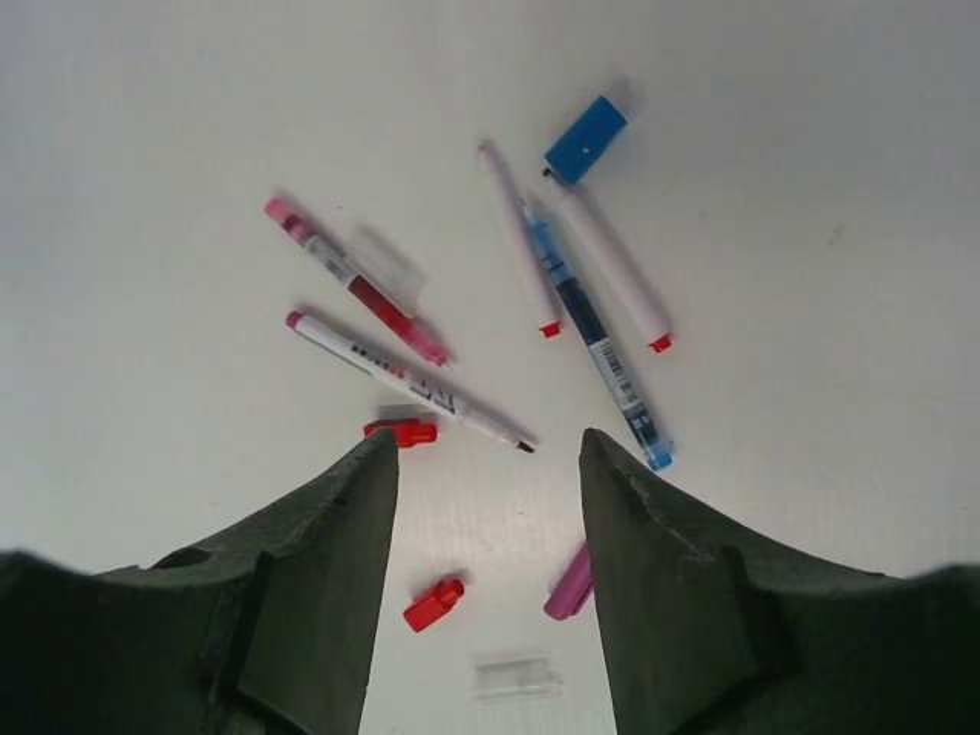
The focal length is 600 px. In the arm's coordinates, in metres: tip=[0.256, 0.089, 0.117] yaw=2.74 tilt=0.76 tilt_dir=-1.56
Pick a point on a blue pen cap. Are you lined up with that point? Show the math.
Blue pen cap: at (601, 123)
Going straight down, the gripper lands at: (581, 355)
Offset right in the image ≈ 0.006 m
Offset up in the image ≈ 0.090 m
Image right, in the arm's axes = (cos(yaw), sin(yaw)) = (cos(2.74), sin(2.74)) = (-0.920, 0.391)
Image up, in the arm's axes = (-sin(yaw), cos(yaw)) = (-0.391, -0.920)
Move = offset right * image right + offset up * image up = 0.006 * (-0.920, 0.391) + 0.090 * (-0.391, -0.920) = (-0.041, -0.080) m
Goal = tip + move = (0.256, 0.089) + (-0.041, -0.080) = (0.215, 0.009) m
Length of the move = sqrt((-0.041)^2 + (-0.080)^2) = 0.090 m
Lined up (within 0.02 m)? 0.090 >= 0.02, so no
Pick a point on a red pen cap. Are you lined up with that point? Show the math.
Red pen cap: at (444, 596)
Going straight down, the gripper lands at: (581, 355)
Offset right in the image ≈ -0.060 m
Offset up in the image ≈ -0.120 m
Image right, in the arm's axes = (cos(yaw), sin(yaw)) = (cos(2.74), sin(2.74)) = (-0.920, 0.391)
Image up, in the arm's axes = (-sin(yaw), cos(yaw)) = (-0.391, -0.920)
Move = offset right * image right + offset up * image up = -0.060 * (-0.920, 0.391) + (-0.120) * (-0.391, -0.920) = (0.102, 0.087) m
Goal = tip + move = (0.256, 0.089) + (0.102, 0.087) = (0.358, 0.176) m
Length of the move = sqrt(0.102^2 + 0.087^2) = 0.134 m
Lined up (within 0.02 m)? 0.134 >= 0.02, so no
